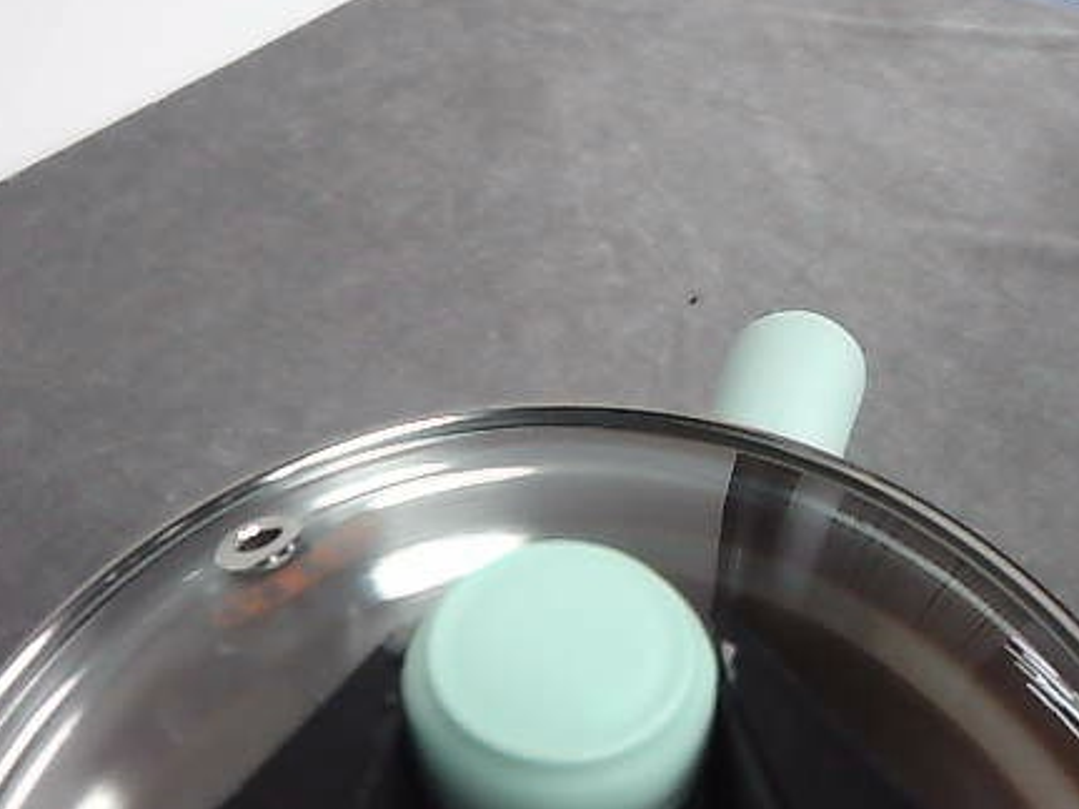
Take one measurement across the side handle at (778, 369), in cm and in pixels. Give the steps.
Actual span ≈ 3.1 cm
Opposite edges: (730, 354), (861, 395)
Apparent span = √((861 - 730)² + (395 - 354)²) = 137 px
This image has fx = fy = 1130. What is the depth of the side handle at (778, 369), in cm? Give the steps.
Depth = focal length · actual span / apparent span = 1130 · 3.1 / 137 = 25.6 cm
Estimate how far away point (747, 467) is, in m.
0.182
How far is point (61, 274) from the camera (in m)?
0.462
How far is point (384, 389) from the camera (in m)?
0.420
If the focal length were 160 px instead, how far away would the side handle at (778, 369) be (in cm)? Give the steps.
Depth = focal length · actual span / apparent span = 160 · 3.1 / 137 = 3.6 cm
